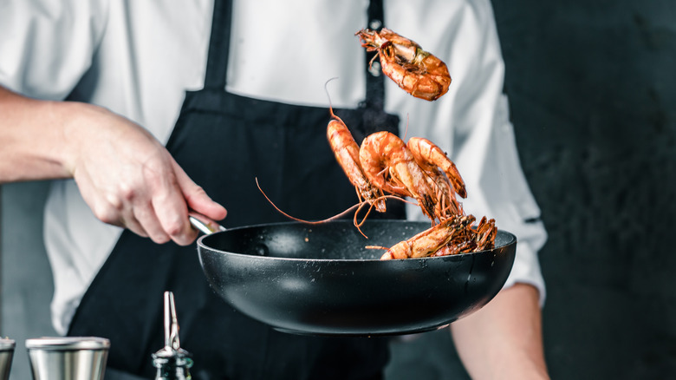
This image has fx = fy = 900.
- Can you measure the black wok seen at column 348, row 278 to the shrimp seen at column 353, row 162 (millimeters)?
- approx 247 mm
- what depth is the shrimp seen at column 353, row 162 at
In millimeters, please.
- The shrimp seen at column 353, row 162 sits about 919 mm away.
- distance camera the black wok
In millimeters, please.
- It's roughly 692 mm from the lens.
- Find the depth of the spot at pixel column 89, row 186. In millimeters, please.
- Its depth is about 972 mm.
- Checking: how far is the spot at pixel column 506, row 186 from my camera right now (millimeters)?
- It's roughly 1247 mm from the lens.
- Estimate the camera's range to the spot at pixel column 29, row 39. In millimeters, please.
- Looks like 1050 mm.
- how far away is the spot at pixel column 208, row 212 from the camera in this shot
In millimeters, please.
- 925 mm.
